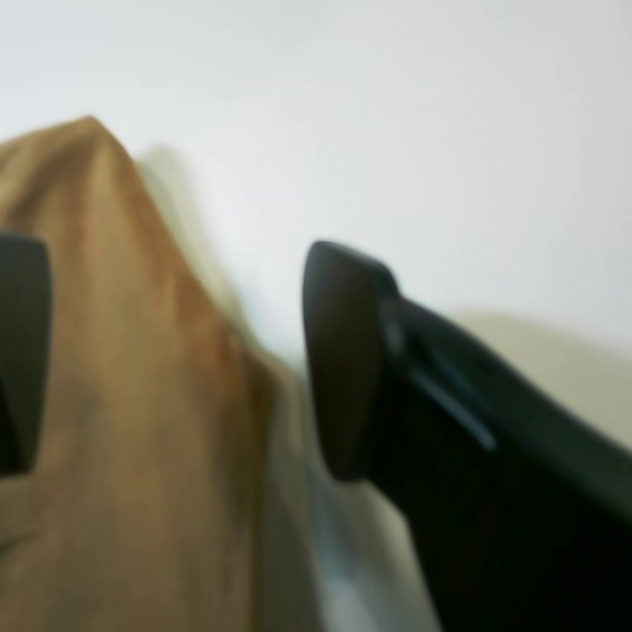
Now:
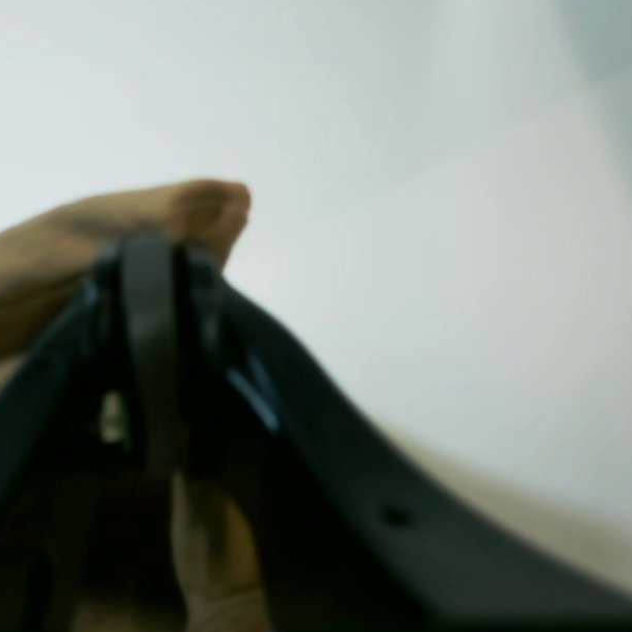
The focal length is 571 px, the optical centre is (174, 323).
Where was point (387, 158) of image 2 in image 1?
[254, 36]
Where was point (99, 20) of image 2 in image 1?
out of view
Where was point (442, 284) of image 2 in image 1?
[354, 212]
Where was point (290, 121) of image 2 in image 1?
[123, 13]
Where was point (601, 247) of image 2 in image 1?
[576, 104]
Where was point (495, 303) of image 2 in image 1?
[431, 225]
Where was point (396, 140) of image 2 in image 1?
[263, 6]
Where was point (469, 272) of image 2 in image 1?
[389, 186]
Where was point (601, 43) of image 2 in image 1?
out of view
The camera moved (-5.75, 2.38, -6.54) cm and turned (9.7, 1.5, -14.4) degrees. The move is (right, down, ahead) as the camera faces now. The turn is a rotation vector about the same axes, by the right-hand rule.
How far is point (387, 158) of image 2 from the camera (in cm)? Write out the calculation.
Match in image 1: (254, 36)
Lens distortion: small
With the camera's turn undone = (254, 36) rotated by (-9.7, -1.5, 14.4) degrees = (287, 173)
Disparity in x = 287 - 387 = -100 px
Pixels from centre = 287 - 174 = 113 px
Depth = (focal length · move right - pixels from centre · move ahead) / disparity = (571 · (-5.75) - 113 · (-6.54)) / (-100) = (-3283.25 - (-739.02)) / (-100) = -2544.23 / (-100) = 25.4 cm
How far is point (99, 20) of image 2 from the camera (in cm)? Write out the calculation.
Match in image 1: out of view, so can't triangulate
Estimated depth ≈ 37.1 cm
